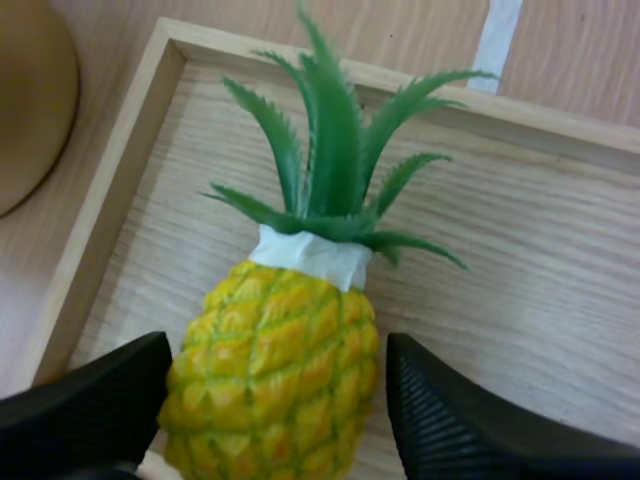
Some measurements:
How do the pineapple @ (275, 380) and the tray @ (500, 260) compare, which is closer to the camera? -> pineapple
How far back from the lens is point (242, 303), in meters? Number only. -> 0.093
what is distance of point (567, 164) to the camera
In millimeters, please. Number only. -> 136
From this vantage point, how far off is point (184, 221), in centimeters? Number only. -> 15.8
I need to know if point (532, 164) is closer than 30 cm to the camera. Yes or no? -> Yes.
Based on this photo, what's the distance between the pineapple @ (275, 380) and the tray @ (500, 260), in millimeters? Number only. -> 93
